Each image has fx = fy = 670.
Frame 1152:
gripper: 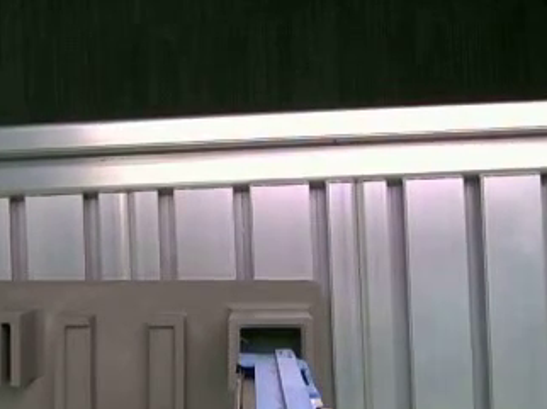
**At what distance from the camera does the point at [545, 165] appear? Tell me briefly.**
Maybe 35 centimeters.

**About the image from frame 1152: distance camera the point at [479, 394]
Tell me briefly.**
35 centimeters from the camera.

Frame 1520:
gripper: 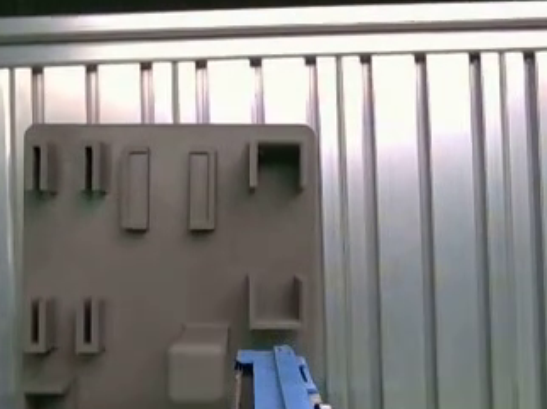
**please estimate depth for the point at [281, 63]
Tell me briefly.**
Maybe 49 centimeters.

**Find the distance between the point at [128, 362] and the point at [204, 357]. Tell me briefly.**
15 centimeters or so.

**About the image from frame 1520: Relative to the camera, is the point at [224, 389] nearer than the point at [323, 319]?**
yes

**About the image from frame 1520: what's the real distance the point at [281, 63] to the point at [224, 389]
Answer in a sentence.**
My estimate is 25 centimeters.

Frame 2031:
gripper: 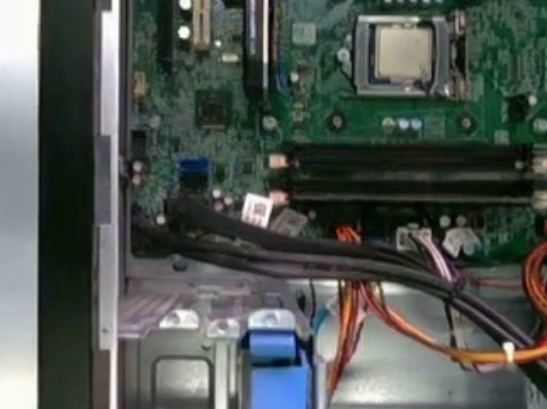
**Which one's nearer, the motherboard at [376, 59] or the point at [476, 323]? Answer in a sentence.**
That's the point at [476, 323].

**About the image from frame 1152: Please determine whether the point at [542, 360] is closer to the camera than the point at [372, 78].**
yes

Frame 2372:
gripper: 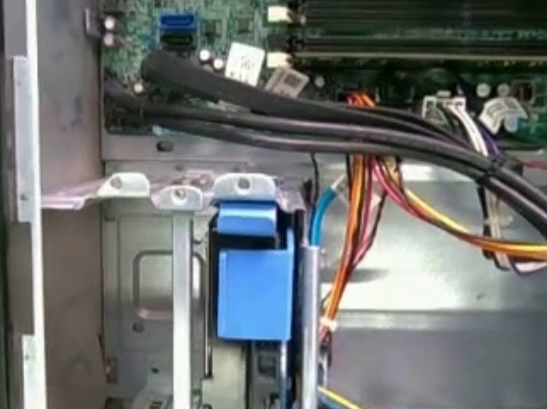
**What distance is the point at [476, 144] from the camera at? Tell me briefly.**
Looks like 28 centimeters.

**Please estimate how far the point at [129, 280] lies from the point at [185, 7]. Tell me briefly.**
roughly 14 centimeters

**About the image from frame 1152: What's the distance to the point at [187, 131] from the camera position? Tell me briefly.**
Estimated at 35 centimeters.

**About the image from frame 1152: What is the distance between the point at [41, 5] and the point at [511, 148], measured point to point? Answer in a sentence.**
I'd say 105 centimeters.

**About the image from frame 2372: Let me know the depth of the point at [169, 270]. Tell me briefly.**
Depth: 35 centimeters.

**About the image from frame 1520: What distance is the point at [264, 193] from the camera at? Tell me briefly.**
About 47 centimeters from the camera.

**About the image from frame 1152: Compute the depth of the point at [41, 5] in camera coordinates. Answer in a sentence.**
It's roughly 119 centimeters from the lens.

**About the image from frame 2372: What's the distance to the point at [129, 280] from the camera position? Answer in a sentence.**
It's about 35 centimeters away.

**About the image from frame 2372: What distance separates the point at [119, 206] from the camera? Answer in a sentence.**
It's 34 centimeters away.

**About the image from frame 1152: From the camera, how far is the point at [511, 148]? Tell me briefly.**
Depth: 36 centimeters.

